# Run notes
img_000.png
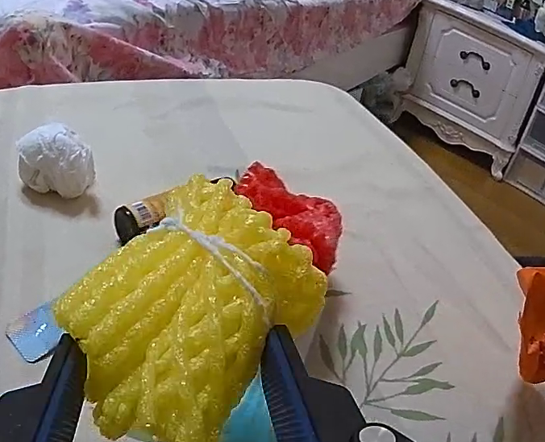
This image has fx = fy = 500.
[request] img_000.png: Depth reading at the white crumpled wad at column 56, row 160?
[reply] 25.1 cm
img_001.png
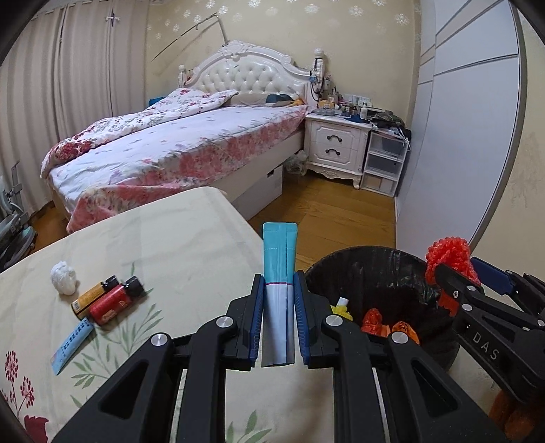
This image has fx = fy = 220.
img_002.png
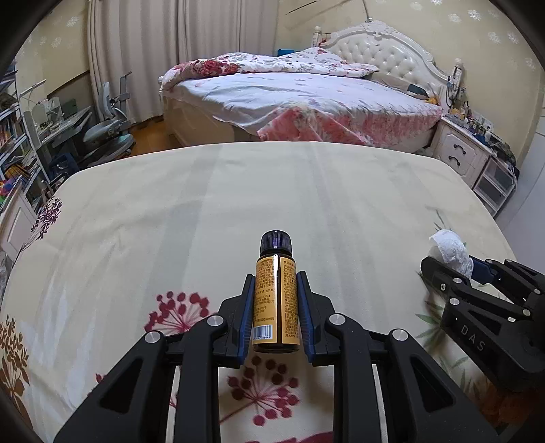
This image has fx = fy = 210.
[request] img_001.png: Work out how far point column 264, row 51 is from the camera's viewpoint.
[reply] 169.7 cm
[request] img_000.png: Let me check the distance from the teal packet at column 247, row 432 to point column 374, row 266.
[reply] 13.3 cm
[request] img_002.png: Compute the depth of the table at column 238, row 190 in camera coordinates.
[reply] 20.9 cm
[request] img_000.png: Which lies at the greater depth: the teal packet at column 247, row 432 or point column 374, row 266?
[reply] point column 374, row 266
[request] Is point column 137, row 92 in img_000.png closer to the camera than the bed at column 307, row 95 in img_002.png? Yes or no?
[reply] yes
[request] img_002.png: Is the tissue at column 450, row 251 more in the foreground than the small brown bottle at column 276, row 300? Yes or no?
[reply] no
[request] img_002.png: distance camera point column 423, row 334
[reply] 11.3 cm
